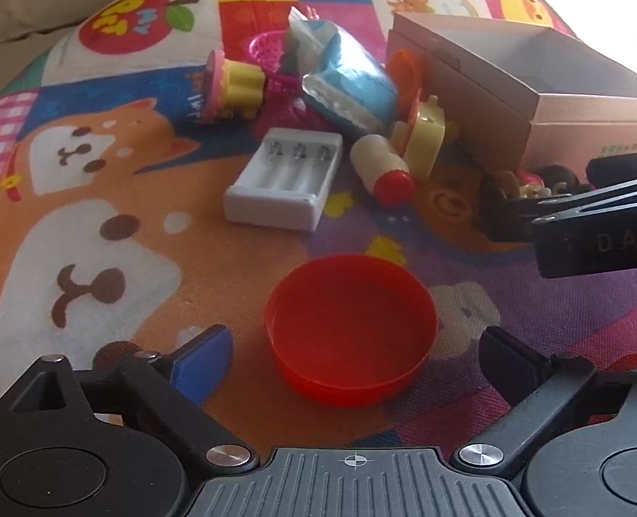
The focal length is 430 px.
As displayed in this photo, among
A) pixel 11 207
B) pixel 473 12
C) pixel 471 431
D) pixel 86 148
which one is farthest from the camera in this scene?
pixel 473 12

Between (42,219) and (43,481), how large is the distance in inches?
8.51

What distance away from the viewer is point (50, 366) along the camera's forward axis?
0.08m

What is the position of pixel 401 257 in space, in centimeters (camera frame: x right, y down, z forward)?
(4.0, -0.1, 20.6)

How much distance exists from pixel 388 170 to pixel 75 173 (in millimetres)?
207

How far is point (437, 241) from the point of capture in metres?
0.21

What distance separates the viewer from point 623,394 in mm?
73

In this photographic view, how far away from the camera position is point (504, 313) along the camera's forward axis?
180mm

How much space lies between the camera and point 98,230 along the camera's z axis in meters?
0.21

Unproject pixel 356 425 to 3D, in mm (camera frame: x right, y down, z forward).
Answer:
(13, 59, 144)

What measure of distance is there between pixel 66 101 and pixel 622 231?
0.43 meters

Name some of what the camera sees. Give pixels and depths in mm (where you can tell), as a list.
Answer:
- red cap (393,189): 222 mm
- orange toy (407,73): 298 mm
- white battery charger (284,179)
- pink basket (267,50): 342 mm
- red round lid (351,329): 168 mm
- mat (66,193): 239 mm

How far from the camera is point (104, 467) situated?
56 millimetres

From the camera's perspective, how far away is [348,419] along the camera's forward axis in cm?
14.5

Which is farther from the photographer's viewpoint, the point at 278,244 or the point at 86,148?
the point at 86,148

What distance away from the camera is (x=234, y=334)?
172 millimetres

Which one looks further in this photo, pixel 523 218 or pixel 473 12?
pixel 473 12

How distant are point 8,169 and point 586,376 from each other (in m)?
0.36
